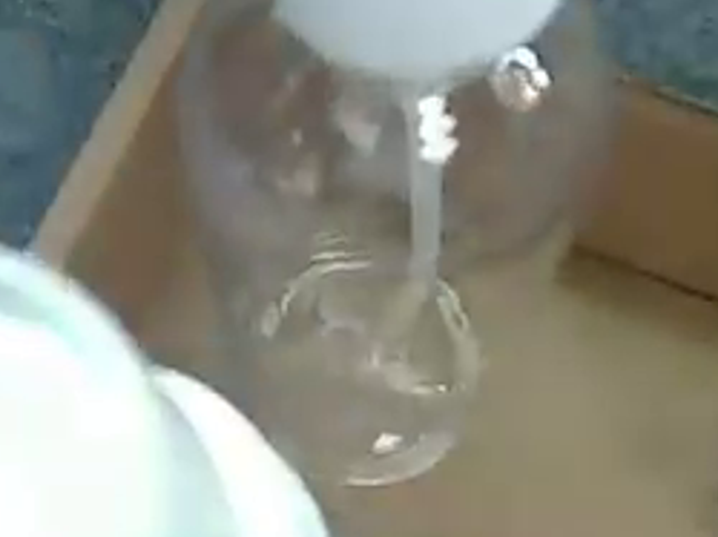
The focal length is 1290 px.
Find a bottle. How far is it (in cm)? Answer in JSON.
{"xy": [394, 87], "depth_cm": 10.4}
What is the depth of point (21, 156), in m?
0.218
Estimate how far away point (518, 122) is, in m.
0.111
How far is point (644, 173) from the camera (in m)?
0.179
